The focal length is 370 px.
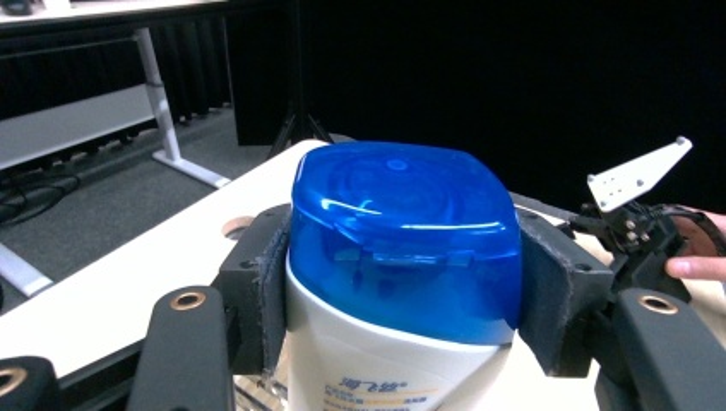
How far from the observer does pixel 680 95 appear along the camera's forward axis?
31.95 inches

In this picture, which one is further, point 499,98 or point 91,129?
point 91,129

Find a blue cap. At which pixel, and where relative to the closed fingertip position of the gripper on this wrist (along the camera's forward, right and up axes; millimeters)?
(403, 257), offset (-45, -2, -2)

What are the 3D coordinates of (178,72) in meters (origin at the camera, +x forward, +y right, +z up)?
(2.152, -1.073, 0.775)

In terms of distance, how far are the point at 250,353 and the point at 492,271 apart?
0.050 metres

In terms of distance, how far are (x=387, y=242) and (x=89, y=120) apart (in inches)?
70.34

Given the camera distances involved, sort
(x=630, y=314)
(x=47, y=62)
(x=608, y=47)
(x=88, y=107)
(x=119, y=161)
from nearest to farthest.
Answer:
1. (x=630, y=314)
2. (x=608, y=47)
3. (x=88, y=107)
4. (x=47, y=62)
5. (x=119, y=161)

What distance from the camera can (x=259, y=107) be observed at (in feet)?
5.715

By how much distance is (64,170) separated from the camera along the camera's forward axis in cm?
169.4

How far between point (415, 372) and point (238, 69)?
1.797m

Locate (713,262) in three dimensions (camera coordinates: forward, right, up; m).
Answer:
(0.320, 0.304, -0.050)

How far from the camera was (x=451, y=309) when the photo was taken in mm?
72

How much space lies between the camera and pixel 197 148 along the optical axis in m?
1.970

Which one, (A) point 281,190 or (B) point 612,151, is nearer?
(A) point 281,190

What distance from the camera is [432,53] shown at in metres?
1.095

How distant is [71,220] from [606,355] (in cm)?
179.5

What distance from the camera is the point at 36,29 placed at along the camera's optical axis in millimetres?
894

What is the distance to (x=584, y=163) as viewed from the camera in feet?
3.211
